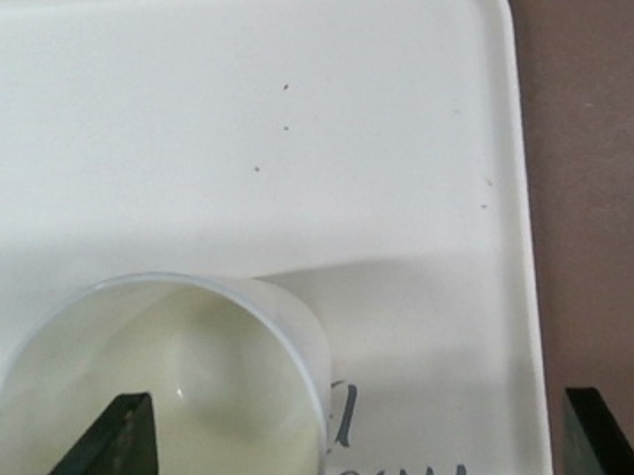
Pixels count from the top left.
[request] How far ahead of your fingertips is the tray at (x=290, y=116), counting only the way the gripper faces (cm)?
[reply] 8 cm.
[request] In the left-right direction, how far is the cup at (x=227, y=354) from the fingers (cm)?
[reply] 5 cm left.
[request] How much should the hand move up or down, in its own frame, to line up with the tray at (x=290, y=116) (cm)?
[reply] 6 cm up.
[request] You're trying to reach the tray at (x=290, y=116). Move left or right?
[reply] Left.
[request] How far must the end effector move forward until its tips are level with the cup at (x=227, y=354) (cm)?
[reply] 7 cm.
